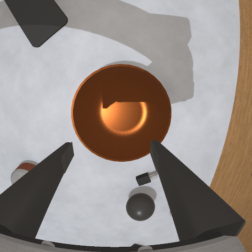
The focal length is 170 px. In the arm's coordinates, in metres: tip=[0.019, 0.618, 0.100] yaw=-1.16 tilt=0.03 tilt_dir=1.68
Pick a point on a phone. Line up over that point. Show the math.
Phone: pixel (38, 19)
Spot straight below the gripper: (116, 117)
Offset right in the image ~ -0.129 m
Offset up in the image ~ 0.178 m
Image right, in the arm's axes = (cos(yaw), sin(yaw)) = (cos(-1.16), sin(-1.16)) = (0.399, -0.917)
Image up, in the arm's axes = (-sin(yaw), cos(yaw)) = (0.917, 0.399)
Move = offset right * image right + offset up * image up = -0.129 * (0.399, -0.917) + 0.178 * (0.917, 0.399) = (0.112, 0.189) m
Goal = tip + move = (0.019, 0.618) + (0.112, 0.189) = (0.131, 0.807) m
Distance to move = sqrt(0.112**2 + 0.189**2) = 0.220 m
Lined up to begin with (within 0.02 m)? 0.220 >= 0.02, so no
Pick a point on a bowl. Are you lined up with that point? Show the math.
Bowl: pixel (121, 112)
Spot straight below the gripper: (116, 117)
Offset right in the image ~ 0.007 m
Offset up in the image ~ 0.008 m
Image right, in the arm's axes = (cos(yaw), sin(yaw)) = (cos(-1.16), sin(-1.16)) = (0.399, -0.917)
Image up, in the arm's axes = (-sin(yaw), cos(yaw)) = (0.917, 0.399)
Move = offset right * image right + offset up * image up = 0.007 * (0.399, -0.917) + 0.008 * (0.917, 0.399) = (0.010, -0.003) m
Goal = tip + move = (0.019, 0.618) + (0.010, -0.003) = (0.029, 0.615) m
Distance to move = sqrt(0.010**2 + (-0.003)**2) = 0.010 m
Lined up (within 0.02 m)? 0.010 < 0.02, so yes
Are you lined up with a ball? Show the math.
Ball: pixel (140, 207)
Spot straight below the gripper: (116, 117)
Offset right in the image ~ 0.038 m
Offset up in the image ~ -0.152 m
Image right, in the arm's axes = (cos(yaw), sin(yaw)) = (cos(-1.16), sin(-1.16)) = (0.399, -0.917)
Image up, in the arm's axes = (-sin(yaw), cos(yaw)) = (0.917, 0.399)
Move = offset right * image right + offset up * image up = 0.038 * (0.399, -0.917) + (-0.152) * (0.917, 0.399) = (-0.124, -0.095) m
Goal = tip + move = (0.019, 0.618) + (-0.124, -0.095) = (-0.105, 0.523) m
Distance to move = sqrt((-0.124)**2 + (-0.095)**2) = 0.156 m
Lined up (within 0.02 m)? 0.156 >= 0.02, so no
